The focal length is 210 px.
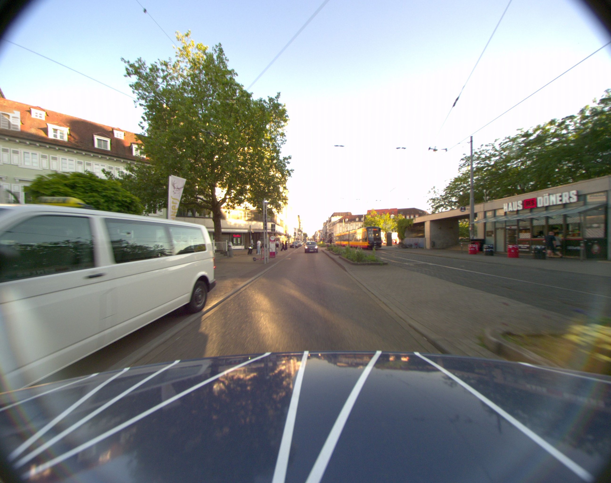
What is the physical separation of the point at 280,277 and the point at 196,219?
2589 centimetres

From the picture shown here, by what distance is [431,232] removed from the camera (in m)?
29.4

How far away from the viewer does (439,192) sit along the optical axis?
35.6 metres

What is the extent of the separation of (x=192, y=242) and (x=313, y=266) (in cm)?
960

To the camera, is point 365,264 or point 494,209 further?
point 494,209

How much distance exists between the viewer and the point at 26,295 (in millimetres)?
1878

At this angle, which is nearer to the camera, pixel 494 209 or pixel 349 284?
pixel 349 284

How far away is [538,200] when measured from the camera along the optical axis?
50.2 feet

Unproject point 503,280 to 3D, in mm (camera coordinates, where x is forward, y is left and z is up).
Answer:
(7543, -6905, -1293)

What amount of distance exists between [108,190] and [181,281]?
708 centimetres

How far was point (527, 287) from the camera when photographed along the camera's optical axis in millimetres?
6618

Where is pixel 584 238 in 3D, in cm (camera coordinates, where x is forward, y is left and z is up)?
(1293, -1671, 34)

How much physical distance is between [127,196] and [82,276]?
859 cm

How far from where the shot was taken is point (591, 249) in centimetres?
1200

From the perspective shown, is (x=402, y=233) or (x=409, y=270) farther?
(x=402, y=233)

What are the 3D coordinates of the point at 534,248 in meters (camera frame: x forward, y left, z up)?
(13.27, -14.13, -0.27)

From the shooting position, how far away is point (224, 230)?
3293cm

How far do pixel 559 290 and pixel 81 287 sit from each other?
10.4m

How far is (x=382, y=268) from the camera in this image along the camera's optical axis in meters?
11.0

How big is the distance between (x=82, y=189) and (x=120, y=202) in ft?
3.55

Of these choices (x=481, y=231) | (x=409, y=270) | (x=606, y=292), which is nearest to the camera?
(x=606, y=292)

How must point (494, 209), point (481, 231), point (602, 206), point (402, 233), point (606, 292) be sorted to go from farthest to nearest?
1. point (402, 233)
2. point (481, 231)
3. point (494, 209)
4. point (602, 206)
5. point (606, 292)

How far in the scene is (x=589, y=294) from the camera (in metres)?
5.68
